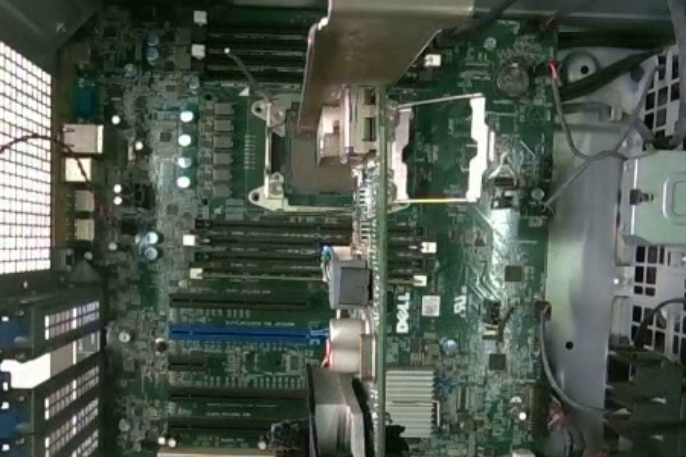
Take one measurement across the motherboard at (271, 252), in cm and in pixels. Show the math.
True size ≈ 29.9 cm
Edges: (81, 252), (544, 252)
Apparent size = 544 − 81 = 463 px
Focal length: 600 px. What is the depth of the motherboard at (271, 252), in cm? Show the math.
Depth = focal length × true size / apparent size = 600 × 29.9 / 463 = 38.7 cm
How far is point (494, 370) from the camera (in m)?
0.395
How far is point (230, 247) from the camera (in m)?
0.386
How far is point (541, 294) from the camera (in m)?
0.393
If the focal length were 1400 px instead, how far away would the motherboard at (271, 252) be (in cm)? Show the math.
Depth = focal length × true size / apparent size = 1400 × 29.9 / 463 = 90.4 cm
